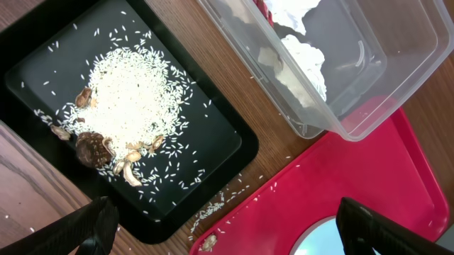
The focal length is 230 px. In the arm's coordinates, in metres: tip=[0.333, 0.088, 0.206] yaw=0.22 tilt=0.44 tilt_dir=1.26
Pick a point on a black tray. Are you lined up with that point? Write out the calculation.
Black tray: at (218, 135)
Spot straight below the gripper: (188, 140)
Gap right in the image ~ 0.040 m
Gap up in the image ~ 0.006 m
Image right, in the arm's axes = (cos(yaw), sin(yaw)) = (cos(0.22), sin(0.22)) = (0.976, 0.218)
Image up, in the arm's axes = (-sin(yaw), cos(yaw)) = (-0.218, 0.976)
Move = gap right * image right + gap up * image up = 0.040 * (0.976, 0.218) + 0.006 * (-0.218, 0.976) = (0.038, 0.015) m
Target = tip + move = (0.333, 0.088) + (0.038, 0.015) = (0.371, 0.103) m
Length of the move = sqrt(0.038**2 + 0.015**2) = 0.041 m
Lined up (within 0.02 m)? 0.041 >= 0.02, so no
